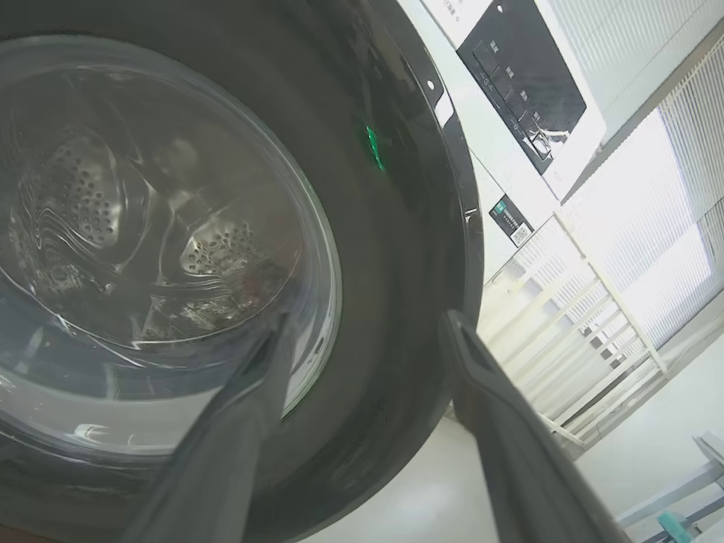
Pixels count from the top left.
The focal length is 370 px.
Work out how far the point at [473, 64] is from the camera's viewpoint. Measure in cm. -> 29.0 cm
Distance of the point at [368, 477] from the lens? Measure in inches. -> 11.4 in
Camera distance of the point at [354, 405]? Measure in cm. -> 28.8 cm
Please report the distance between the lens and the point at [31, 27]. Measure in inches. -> 7.4 in
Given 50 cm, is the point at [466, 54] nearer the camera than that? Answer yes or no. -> yes
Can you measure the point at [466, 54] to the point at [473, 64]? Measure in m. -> 0.010 m
